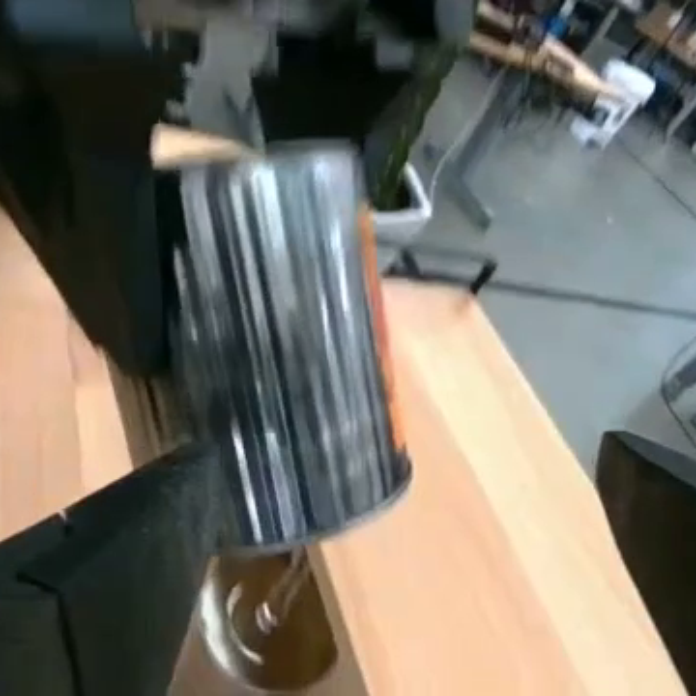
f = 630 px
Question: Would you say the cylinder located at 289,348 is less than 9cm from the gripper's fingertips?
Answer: Yep.

